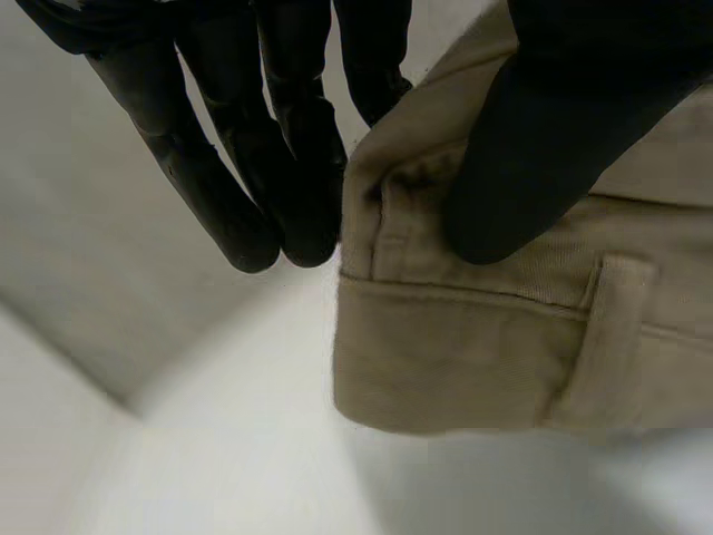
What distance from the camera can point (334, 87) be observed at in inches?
23.54

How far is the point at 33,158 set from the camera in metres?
0.52

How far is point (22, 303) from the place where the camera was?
0.56 metres

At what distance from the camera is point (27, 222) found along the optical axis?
1.768 ft

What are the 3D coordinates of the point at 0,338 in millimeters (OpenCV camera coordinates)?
(-432, 81, 525)

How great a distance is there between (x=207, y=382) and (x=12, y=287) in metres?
0.28

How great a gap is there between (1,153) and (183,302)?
27.3cm

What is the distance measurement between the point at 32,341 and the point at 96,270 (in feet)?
0.40

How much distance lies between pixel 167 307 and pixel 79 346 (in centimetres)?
12.7

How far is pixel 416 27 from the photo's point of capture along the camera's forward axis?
60.4 centimetres

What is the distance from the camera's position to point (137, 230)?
0.57 m

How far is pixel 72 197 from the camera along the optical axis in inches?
21.43

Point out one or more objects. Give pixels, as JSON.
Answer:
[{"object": "waistband", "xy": [479, 336]}]

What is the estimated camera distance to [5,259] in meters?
0.54

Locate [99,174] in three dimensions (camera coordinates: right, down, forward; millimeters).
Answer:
(-324, -122, 546)
